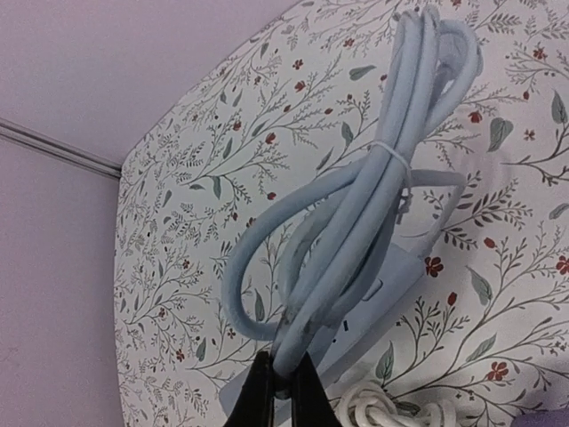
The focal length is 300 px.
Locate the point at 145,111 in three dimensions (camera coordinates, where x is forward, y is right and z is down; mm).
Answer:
(560, -280, -200)

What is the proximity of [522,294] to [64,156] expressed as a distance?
81.1 centimetres

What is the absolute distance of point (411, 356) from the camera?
19.9 cm

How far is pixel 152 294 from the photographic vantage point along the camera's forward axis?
43.6cm

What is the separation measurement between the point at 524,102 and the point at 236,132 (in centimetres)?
34.1

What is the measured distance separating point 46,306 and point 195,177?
39.8cm

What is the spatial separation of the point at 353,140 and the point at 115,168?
62.8cm

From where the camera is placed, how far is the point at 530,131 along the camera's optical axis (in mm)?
179

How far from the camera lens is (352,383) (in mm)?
220

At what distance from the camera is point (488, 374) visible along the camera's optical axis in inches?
6.25

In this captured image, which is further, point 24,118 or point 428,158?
point 24,118

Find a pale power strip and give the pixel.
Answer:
(378, 302)

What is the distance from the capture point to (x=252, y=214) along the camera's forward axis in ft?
1.12

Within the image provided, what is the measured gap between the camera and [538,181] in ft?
0.56

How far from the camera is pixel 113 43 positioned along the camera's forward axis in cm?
40.3

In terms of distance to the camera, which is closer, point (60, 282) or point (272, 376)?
point (272, 376)

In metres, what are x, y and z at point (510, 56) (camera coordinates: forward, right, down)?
(0.196, 0.207, -0.138)

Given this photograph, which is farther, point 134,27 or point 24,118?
point 24,118
